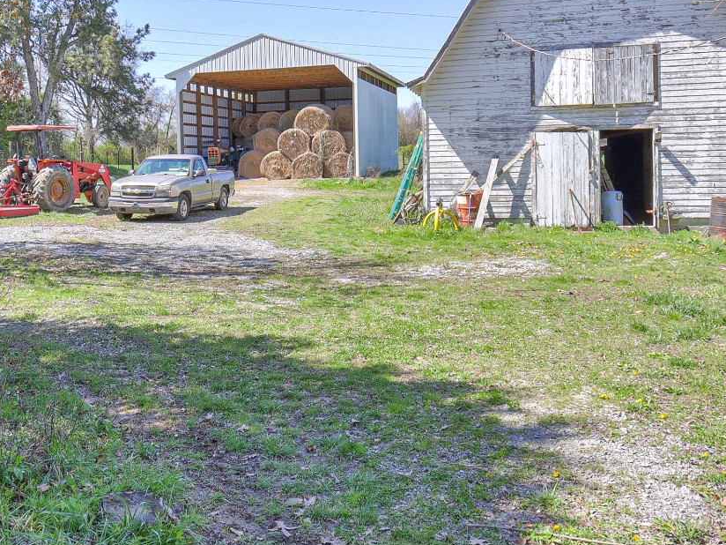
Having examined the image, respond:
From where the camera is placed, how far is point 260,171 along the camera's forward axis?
31.0 m

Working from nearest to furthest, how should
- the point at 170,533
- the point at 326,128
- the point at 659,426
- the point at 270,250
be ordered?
the point at 170,533 → the point at 659,426 → the point at 270,250 → the point at 326,128

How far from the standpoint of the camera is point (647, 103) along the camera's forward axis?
16.8 metres

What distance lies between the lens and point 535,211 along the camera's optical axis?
17452 millimetres

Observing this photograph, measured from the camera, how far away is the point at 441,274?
12187mm

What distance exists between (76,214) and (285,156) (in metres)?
12.0

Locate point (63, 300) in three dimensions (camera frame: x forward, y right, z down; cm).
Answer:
(963, -382, 33)

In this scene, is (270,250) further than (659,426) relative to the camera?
Yes

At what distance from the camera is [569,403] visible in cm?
647

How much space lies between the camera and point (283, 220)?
1895cm

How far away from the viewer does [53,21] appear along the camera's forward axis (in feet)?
115

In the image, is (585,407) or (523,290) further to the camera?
(523,290)

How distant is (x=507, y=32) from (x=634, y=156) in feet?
18.8

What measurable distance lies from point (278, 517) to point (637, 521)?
1.91 m

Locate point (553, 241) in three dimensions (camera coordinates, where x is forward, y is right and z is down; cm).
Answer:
(1539, 351, -68)

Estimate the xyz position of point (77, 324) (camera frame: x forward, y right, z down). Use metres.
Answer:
(8.34, -3.14, 0.55)

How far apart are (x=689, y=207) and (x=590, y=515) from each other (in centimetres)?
1383

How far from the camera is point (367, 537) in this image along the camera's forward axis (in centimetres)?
420

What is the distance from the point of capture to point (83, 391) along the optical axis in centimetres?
613

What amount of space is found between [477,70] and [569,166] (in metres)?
2.97

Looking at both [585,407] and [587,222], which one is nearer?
[585,407]

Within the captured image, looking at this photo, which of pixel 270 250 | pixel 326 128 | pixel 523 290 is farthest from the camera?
pixel 326 128

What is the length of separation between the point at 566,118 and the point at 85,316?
39.4 ft
